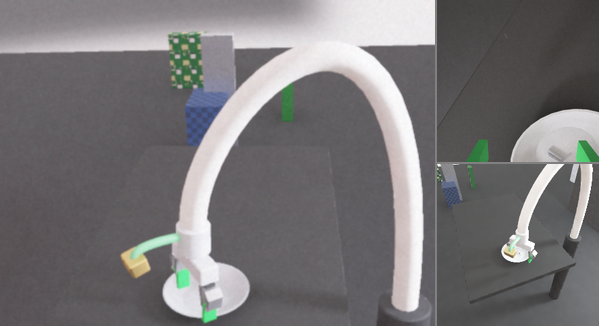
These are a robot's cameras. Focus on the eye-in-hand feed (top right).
### Tool frame: the bolt's up/down offset from the tool axis (cm)? Format: JSON Positive means down.
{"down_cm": 4.9}

### What left-right shift would put the TCP in line with the bolt (cm)? Format: JSON Count right as positive.
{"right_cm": 3.5}

### how much further forward from the gripper tips to the bolt
Answer in cm. Format: JSON
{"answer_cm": 3.8}

### The gripper needs to line up with the plate; what side-to-side move does that take (cm)? Format: JSON Use signs: + is right.
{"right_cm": 5.2}

### Along the approach direction, how far must the gripper still advance to reach the plate (cm)? Format: JSON
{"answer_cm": 4.5}

